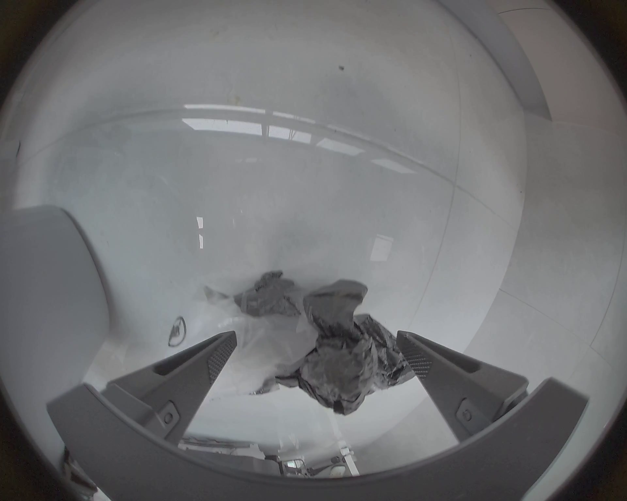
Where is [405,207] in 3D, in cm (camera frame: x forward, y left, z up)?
(16.5, -10.0, 4.7)

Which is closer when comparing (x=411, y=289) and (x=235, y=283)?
(x=235, y=283)

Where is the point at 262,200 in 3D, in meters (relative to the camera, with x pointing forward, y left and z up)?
(0.127, 0.039, 0.039)

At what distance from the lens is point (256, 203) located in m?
0.126

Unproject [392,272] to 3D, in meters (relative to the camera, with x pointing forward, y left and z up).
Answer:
(0.188, -0.094, -0.025)

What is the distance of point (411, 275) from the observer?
0.201 m

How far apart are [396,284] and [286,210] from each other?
0.160 metres

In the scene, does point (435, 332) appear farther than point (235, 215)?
Yes

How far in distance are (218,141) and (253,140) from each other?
0.026m

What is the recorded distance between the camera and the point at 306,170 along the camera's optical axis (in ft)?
0.421

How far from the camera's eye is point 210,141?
0.330ft

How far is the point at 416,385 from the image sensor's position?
38.8 centimetres

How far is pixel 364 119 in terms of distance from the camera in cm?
12.5

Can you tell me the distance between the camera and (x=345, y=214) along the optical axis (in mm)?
150

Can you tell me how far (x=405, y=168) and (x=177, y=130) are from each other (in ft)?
0.687

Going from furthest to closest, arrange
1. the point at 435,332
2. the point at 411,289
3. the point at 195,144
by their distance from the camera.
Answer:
1. the point at 435,332
2. the point at 411,289
3. the point at 195,144

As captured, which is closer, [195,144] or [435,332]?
[195,144]

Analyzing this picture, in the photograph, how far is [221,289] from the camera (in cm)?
14.1

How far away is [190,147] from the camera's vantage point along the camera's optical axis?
0.098 metres

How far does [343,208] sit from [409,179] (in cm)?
8.5

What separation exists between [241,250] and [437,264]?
255 millimetres

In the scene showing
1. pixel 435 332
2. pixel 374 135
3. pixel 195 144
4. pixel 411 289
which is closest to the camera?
pixel 195 144

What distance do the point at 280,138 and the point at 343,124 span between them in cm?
5.5
